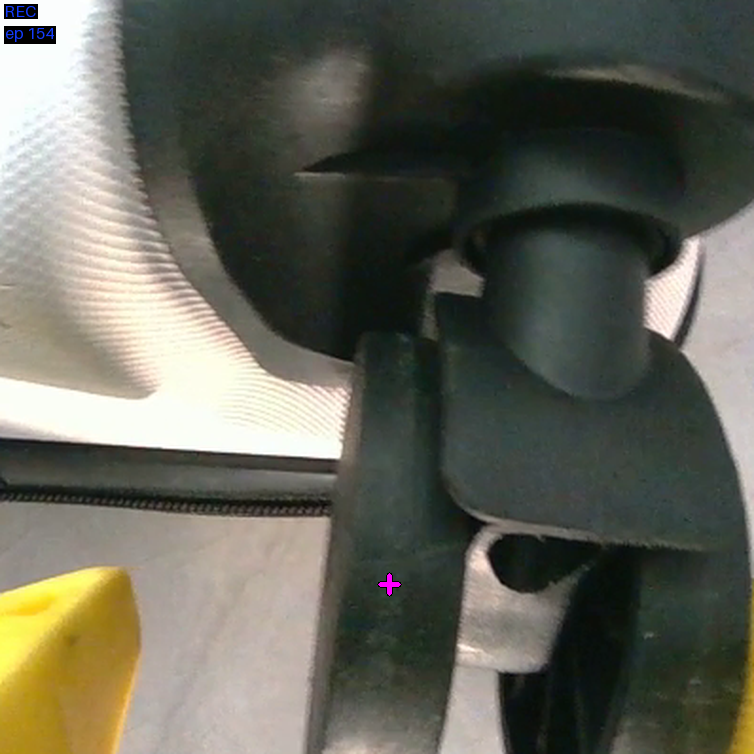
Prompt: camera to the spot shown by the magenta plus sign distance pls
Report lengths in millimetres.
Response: approximately 67 millimeters

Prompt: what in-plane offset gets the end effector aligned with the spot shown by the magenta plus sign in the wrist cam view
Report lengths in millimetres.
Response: left by 1 millimeter, up by 22 millimeters

